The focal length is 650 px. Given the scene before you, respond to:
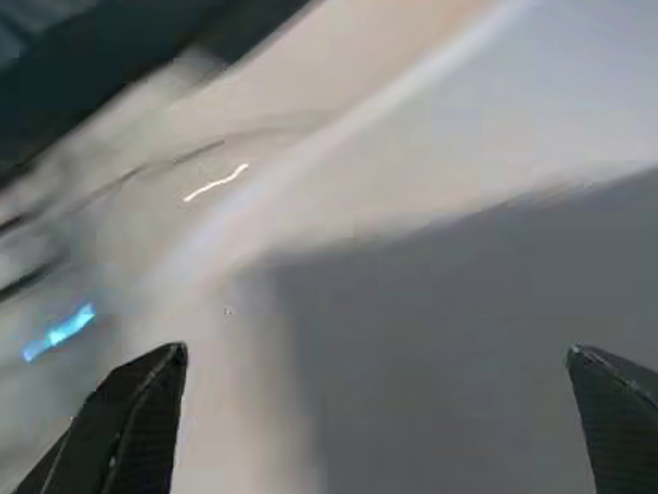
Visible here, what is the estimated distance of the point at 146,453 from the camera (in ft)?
0.28

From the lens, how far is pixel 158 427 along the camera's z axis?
0.09 m

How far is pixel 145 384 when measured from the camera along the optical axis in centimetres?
8.9

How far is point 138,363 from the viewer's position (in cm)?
9.5

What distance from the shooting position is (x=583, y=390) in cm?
10.9

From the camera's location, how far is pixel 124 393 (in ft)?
0.29

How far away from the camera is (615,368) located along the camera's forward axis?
0.10m

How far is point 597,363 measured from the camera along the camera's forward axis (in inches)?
4.14
